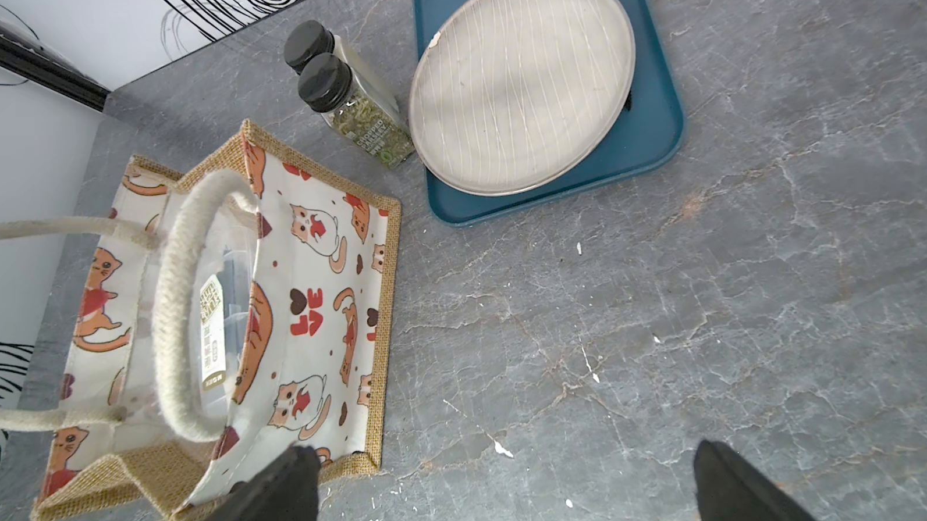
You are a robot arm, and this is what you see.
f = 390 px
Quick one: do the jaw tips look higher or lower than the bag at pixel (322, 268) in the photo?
lower
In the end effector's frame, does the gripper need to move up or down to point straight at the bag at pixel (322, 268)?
down
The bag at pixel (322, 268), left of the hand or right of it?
left
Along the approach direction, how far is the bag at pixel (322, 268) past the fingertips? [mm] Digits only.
172
